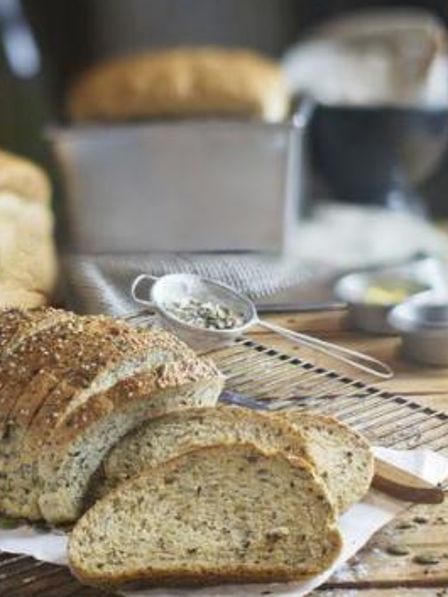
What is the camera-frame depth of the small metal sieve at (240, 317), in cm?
180.4
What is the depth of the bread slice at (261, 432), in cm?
166.0
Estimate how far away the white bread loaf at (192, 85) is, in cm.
170.8
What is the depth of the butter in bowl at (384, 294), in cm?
187.2
